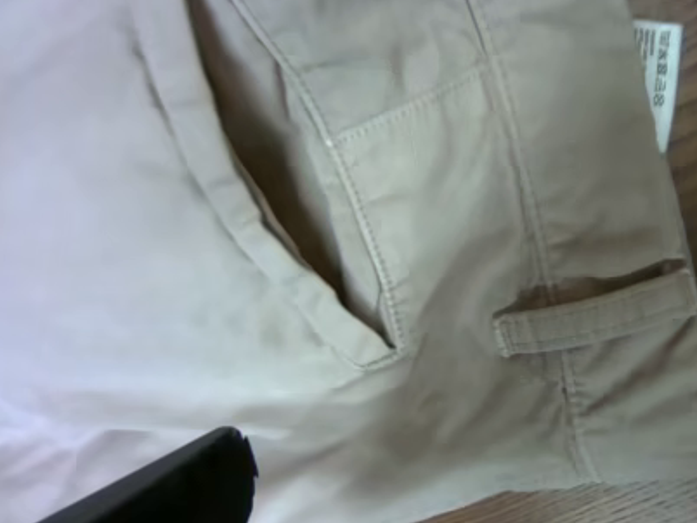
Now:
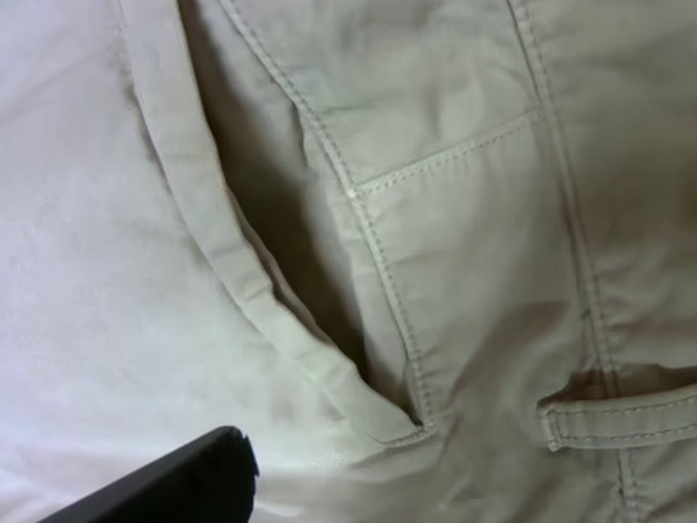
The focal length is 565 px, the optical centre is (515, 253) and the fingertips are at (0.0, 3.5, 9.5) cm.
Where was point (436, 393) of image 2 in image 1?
[406, 319]
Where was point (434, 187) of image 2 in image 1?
[400, 135]
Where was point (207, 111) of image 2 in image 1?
[204, 65]
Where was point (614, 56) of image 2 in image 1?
[545, 13]
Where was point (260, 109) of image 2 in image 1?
[249, 67]
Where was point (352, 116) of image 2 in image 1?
[328, 73]
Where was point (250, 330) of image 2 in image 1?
[242, 258]
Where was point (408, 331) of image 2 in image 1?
[381, 264]
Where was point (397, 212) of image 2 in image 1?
[369, 157]
